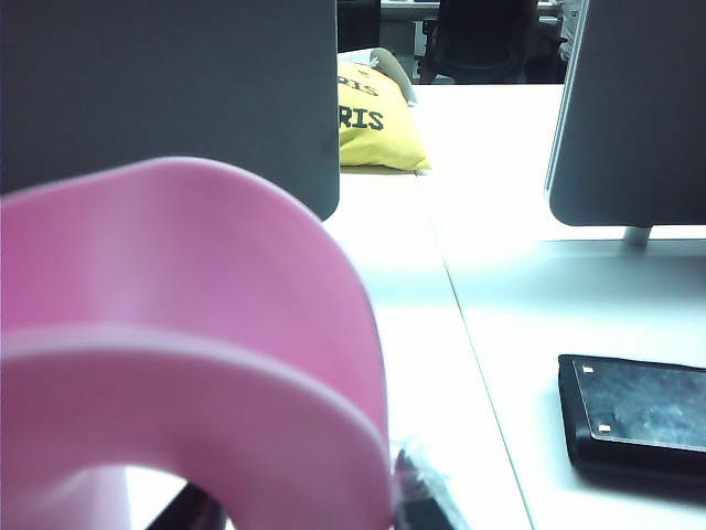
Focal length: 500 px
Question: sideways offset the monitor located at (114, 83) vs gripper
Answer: left 19.9 centimetres

